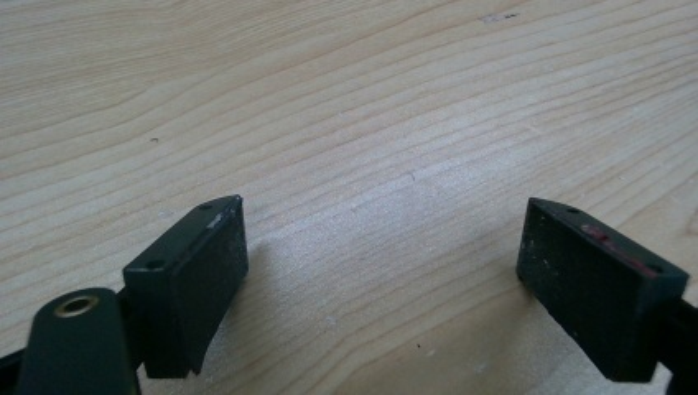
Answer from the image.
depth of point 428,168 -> 0.121m
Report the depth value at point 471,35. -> 0.152m
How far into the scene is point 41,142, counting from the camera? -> 0.125m
